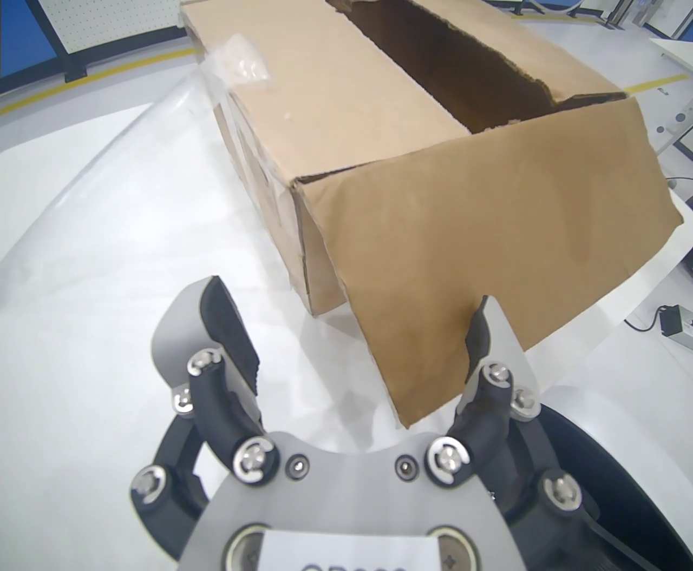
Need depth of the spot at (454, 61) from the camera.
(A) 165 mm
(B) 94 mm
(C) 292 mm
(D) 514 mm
C
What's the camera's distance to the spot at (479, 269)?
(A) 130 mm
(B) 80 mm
A
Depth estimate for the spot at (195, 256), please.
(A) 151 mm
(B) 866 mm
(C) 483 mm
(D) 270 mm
D
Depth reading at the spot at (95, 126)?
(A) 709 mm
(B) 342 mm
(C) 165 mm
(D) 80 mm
B
